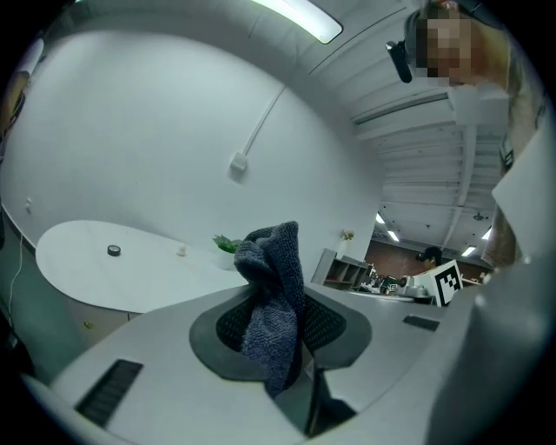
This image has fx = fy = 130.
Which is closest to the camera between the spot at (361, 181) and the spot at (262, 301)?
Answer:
That would be the spot at (262, 301).
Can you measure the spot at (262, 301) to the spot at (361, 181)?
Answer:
69.1 in
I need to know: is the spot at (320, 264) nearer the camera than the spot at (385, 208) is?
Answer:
yep
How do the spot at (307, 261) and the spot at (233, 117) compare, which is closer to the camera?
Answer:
That would be the spot at (233, 117).
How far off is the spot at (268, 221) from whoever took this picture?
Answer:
35.3 in or so.
